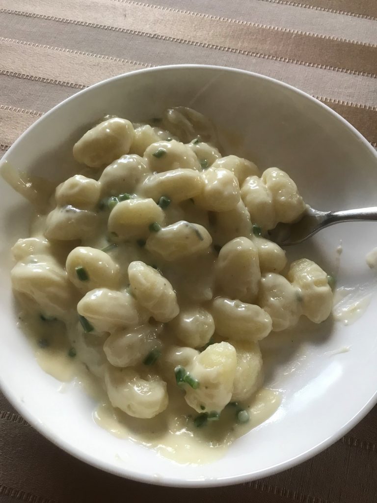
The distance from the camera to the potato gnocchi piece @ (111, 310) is 30.1 cm.
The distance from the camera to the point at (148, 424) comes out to 30.4 cm.
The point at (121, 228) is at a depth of 32.0 cm.
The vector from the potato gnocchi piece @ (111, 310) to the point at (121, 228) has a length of 4.1 cm.
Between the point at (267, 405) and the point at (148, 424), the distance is 5.4 cm.
